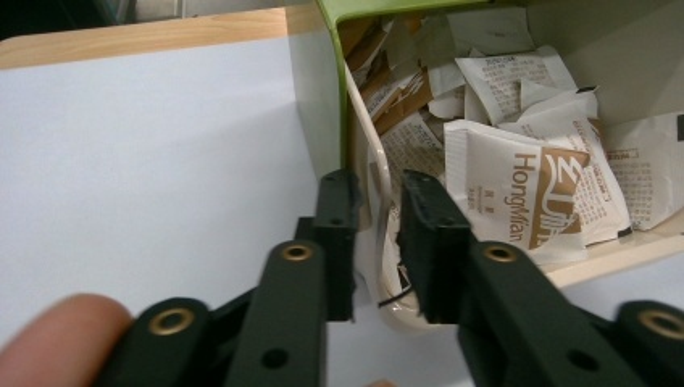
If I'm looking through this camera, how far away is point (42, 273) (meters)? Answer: Roughly 0.186 m.
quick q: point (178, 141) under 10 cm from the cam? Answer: no
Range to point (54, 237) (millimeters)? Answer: Around 197 mm.
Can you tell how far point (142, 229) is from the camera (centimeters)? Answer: Close to 20.1 cm.
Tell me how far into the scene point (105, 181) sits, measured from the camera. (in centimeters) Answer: Roughly 22.0 cm.
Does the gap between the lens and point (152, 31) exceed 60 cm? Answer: no
